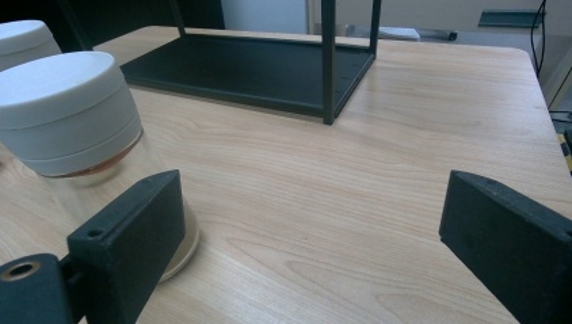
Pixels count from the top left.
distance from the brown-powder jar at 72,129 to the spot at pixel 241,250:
13 cm
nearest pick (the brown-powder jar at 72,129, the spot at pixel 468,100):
the brown-powder jar at 72,129
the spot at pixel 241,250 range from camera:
20 cm
